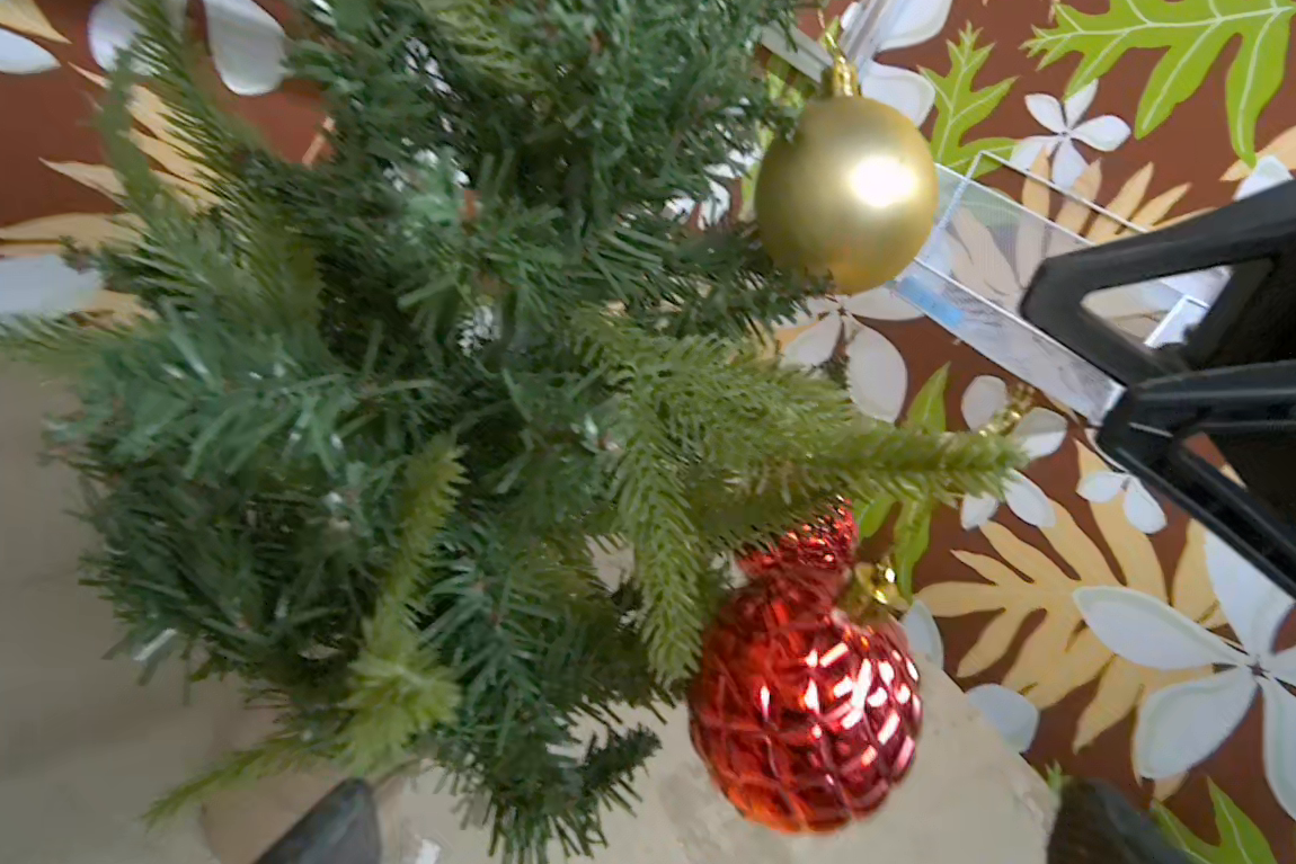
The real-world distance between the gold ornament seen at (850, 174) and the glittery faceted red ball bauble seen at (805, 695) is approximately 13.4 centimetres.
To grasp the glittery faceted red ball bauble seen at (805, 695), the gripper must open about 5.7 centimetres.
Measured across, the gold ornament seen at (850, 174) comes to 5.2 centimetres.
